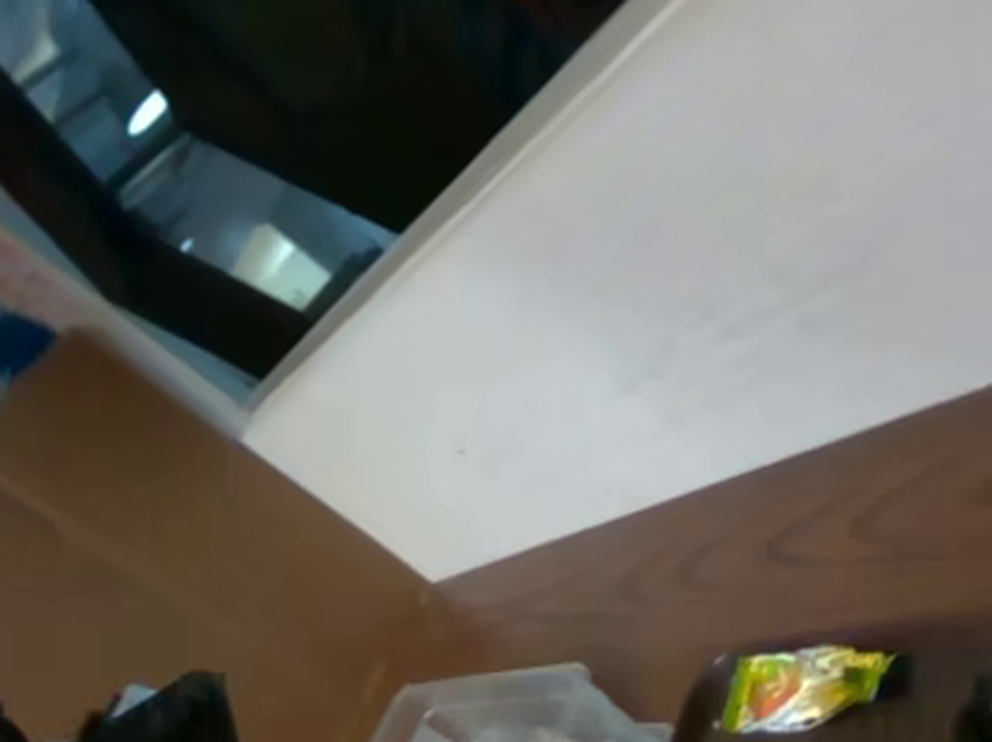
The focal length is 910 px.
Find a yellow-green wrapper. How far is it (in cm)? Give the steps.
Location: (801, 685)
Opposite edges: (804, 651), (814, 722)
Size in pixels = √((814 - 804)² + (722 - 651)²) = 72 px
True size ≈ 4.7 cm
Distance = focal length × true size / size in pixels = 910 × 4.7 / 72 = 59.4 cm
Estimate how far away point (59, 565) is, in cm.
107.8
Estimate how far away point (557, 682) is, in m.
0.682
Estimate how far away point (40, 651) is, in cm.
104.0
